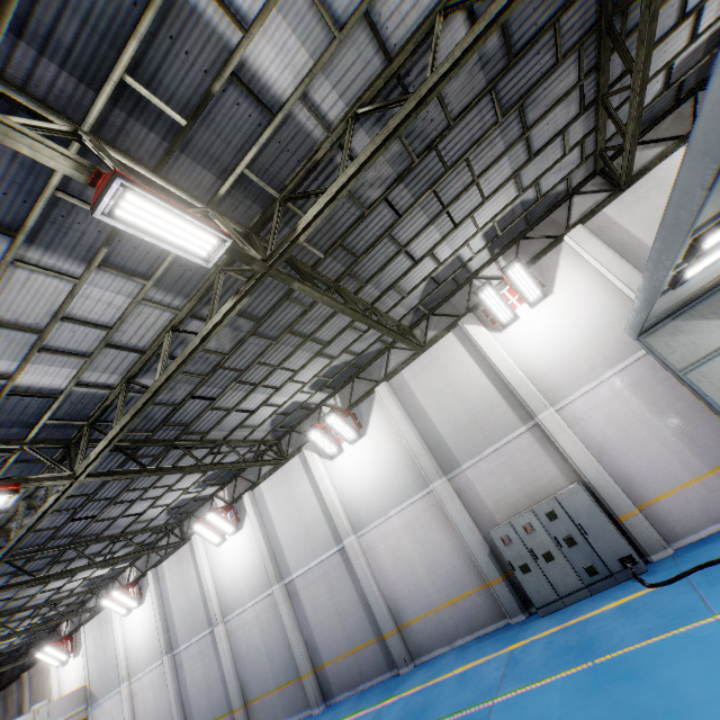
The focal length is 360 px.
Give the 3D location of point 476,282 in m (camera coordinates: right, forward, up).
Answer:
(4.01, 12.40, 2.65)

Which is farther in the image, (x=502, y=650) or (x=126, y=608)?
(x=126, y=608)

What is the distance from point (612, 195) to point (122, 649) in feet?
95.8

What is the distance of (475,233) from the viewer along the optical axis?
10672 mm

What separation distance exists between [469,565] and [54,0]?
548 inches

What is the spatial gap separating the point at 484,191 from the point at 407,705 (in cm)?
1296

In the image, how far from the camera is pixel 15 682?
2473cm

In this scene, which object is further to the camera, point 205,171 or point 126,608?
point 126,608

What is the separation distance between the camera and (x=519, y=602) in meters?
9.89

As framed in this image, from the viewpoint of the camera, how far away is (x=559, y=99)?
8148 mm

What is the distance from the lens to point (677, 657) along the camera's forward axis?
514 cm

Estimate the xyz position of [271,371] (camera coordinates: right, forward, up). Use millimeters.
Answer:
(-2802, 11422, -375)

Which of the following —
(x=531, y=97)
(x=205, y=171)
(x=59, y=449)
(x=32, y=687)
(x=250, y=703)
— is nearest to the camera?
(x=205, y=171)

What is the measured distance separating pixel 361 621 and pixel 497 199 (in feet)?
46.3

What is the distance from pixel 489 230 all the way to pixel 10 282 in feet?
36.8

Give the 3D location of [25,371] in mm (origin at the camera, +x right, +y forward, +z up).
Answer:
(-6773, 7285, -239)

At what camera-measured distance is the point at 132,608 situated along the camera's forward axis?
61.5 ft

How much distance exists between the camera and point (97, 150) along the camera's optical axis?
188 inches

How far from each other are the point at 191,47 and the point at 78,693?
97.8 feet

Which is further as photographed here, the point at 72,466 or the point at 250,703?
the point at 250,703

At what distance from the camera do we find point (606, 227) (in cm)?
1056

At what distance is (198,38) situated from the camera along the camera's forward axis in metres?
4.62

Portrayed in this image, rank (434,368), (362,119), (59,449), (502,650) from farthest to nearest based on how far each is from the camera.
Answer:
(434,368)
(59,449)
(502,650)
(362,119)
